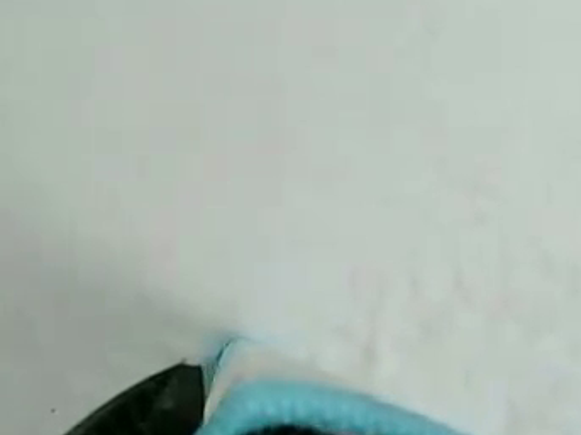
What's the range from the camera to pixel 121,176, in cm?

Roughly 25.1cm from the viewpoint.

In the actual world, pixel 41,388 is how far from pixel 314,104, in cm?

approx 13.1cm

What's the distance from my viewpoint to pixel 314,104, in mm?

259mm or so.

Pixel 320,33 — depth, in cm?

Close to 25.9cm.

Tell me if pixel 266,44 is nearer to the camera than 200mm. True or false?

False

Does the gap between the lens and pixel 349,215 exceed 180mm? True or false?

True

